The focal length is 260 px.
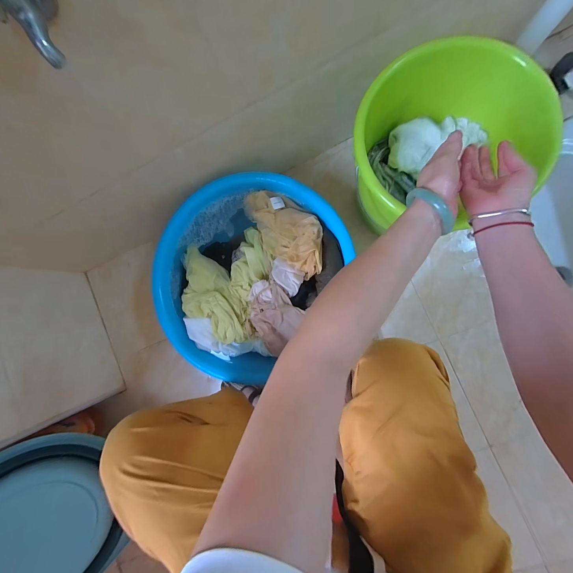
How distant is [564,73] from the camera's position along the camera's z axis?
0.62m

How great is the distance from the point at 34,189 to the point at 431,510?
0.78m

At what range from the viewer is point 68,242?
813 millimetres

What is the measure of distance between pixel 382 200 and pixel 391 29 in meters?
0.30

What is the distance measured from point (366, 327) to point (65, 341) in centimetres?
86.4

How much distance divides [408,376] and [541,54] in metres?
0.95

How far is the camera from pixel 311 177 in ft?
2.54

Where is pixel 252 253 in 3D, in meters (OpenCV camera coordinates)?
(-0.082, -0.080, 0.635)

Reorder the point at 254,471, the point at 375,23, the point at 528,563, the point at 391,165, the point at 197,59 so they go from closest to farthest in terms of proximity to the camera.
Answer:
the point at 254,471
the point at 197,59
the point at 375,23
the point at 391,165
the point at 528,563

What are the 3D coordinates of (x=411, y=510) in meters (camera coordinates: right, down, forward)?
(0.144, 0.258, 0.299)

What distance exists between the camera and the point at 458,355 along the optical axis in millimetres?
698

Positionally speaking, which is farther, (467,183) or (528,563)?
(528,563)

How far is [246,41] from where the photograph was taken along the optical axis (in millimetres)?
388

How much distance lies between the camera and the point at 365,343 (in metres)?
0.25

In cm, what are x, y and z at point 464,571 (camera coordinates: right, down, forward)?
(20.1, 32.1, 29.2)

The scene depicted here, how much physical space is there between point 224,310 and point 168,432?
0.28 meters

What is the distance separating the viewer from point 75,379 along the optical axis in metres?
0.73

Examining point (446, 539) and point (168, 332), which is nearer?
point (446, 539)

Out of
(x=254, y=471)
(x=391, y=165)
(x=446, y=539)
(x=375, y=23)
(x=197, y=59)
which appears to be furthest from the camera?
(x=391, y=165)

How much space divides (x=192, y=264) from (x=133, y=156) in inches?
10.29

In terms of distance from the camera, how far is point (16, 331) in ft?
2.06

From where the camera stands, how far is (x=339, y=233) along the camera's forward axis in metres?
0.59

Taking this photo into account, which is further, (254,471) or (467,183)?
(467,183)
